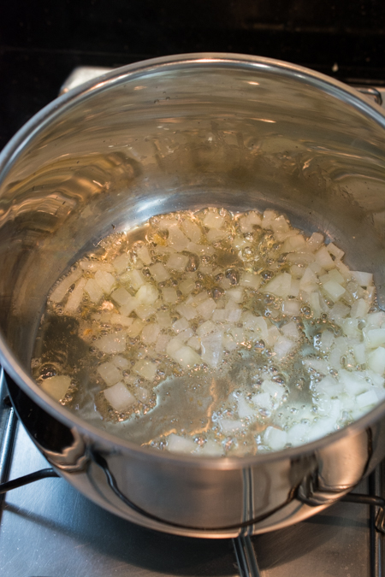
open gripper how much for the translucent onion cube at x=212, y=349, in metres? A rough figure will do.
About 0.01 m, judging by the image.
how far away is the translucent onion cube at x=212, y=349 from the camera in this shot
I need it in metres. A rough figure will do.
I'd say 0.37 m.
